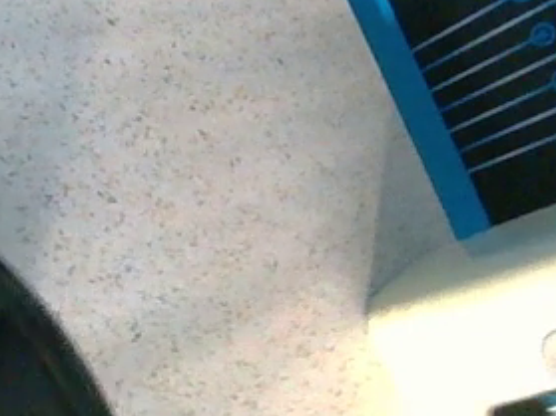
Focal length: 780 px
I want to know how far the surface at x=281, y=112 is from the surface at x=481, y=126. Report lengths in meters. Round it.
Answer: Roughly 0.22 m
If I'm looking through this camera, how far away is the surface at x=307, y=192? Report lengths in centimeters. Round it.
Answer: Roughly 50 cm
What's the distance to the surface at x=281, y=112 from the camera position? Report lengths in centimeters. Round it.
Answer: Roughly 51 cm
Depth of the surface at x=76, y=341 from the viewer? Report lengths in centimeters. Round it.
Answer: Roughly 34 cm
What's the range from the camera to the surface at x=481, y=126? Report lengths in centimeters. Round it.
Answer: Roughly 66 cm
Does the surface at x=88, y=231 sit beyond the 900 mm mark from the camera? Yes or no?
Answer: No
